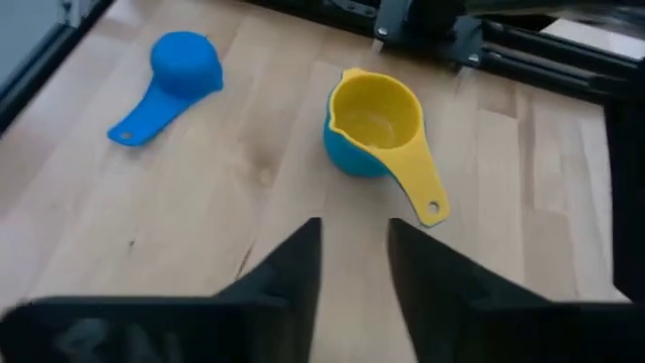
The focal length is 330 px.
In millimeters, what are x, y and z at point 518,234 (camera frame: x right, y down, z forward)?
(184, 51, 303)

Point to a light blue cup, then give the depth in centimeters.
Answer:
[343, 151], 26.9 centimeters

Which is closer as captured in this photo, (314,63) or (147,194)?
(147,194)

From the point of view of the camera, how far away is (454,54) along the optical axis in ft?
1.182

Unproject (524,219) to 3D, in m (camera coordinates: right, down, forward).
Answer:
(0.195, 0.038, 0.312)

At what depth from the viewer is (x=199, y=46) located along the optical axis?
0.305 metres

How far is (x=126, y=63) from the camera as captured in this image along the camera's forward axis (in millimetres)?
326

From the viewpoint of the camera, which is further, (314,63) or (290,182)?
(314,63)

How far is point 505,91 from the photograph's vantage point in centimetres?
37.9

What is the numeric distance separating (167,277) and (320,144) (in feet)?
0.570

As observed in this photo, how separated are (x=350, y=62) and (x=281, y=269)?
1.100 ft

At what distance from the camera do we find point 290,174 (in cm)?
29.8

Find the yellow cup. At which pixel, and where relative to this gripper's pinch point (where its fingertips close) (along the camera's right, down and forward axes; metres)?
(381, 120), offset (0.042, -0.072, 0.181)

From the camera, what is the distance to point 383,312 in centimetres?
25.8

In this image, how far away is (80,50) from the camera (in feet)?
1.064

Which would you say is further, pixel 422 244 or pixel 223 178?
pixel 223 178

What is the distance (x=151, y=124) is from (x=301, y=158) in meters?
0.139

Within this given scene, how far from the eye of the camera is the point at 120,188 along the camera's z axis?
0.891 feet

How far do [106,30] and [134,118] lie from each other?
0.127 metres
